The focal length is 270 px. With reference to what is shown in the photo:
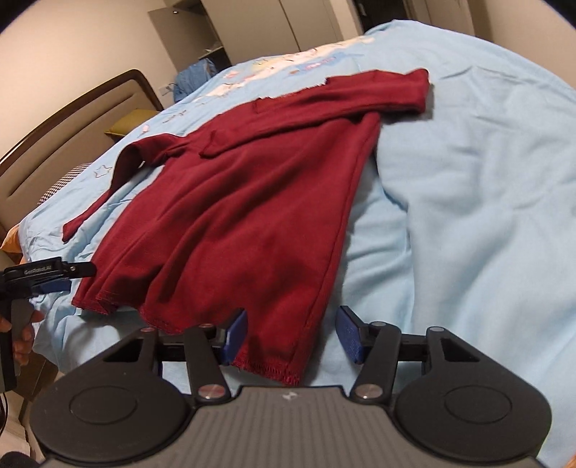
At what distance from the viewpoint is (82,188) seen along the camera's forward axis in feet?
2.209

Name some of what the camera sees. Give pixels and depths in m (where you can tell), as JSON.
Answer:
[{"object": "sweater", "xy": [251, 201], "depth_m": 0.227}, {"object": "brown headboard", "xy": [72, 119]}]

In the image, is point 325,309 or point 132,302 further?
point 132,302

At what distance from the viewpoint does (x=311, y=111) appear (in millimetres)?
327

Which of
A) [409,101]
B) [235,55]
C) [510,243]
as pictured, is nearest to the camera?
[510,243]

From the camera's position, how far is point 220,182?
0.829 feet

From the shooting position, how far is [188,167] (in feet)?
1.227

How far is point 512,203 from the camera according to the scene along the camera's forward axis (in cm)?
14.8

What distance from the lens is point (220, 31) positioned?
89.85 inches

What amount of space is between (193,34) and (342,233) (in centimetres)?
394.6

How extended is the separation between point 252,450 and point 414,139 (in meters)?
0.263

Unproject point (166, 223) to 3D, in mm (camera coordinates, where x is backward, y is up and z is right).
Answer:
(-238, 27, -121)

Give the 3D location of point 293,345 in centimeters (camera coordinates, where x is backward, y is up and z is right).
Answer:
(-14.6, -5.3, 0.1)

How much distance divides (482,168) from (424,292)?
0.140 meters

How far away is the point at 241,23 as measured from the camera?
7.131 feet

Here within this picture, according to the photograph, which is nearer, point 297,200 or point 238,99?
point 297,200

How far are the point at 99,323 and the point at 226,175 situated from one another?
21.7 cm

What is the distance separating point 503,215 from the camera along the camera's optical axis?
0.145 m
